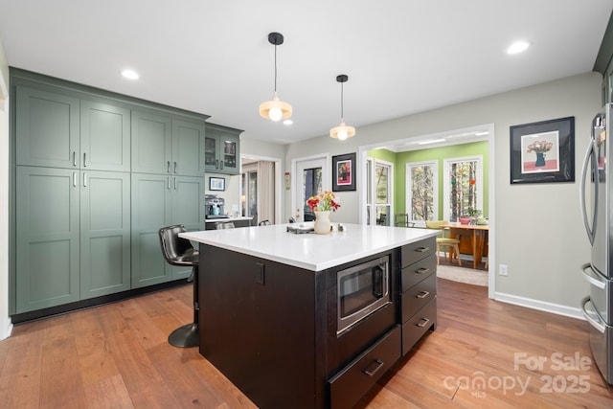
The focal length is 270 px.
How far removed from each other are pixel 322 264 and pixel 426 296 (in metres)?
1.49

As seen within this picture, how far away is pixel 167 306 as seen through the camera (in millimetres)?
3002

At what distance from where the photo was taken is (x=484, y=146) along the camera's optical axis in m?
5.31

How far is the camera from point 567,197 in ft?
9.05

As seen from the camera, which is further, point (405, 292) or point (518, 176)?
point (518, 176)

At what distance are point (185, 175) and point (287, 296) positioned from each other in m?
3.04

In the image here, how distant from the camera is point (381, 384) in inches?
67.4

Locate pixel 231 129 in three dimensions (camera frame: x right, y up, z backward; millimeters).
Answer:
(-1306, 1298, -4703)

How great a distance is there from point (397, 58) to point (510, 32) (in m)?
0.80

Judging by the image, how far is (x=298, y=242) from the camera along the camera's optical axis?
1.76 meters

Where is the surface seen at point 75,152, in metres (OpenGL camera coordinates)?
(-2.45, 0.55, -2.86)

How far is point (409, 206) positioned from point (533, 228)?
3443mm

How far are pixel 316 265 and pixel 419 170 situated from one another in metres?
5.84

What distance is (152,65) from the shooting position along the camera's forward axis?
2520 mm

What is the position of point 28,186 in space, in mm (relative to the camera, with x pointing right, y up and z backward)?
(-2675, 175, -2604)

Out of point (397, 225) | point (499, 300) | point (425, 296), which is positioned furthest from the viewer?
point (397, 225)

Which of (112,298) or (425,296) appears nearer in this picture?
(425,296)

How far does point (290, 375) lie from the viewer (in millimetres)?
1326

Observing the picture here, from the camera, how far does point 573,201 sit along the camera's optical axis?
2725mm

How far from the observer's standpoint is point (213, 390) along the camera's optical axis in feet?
5.48

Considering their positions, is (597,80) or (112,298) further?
(112,298)

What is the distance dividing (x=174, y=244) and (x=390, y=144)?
3336 millimetres

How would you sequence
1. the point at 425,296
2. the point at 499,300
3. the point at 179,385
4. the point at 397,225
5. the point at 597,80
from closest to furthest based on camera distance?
the point at 179,385 → the point at 425,296 → the point at 597,80 → the point at 499,300 → the point at 397,225
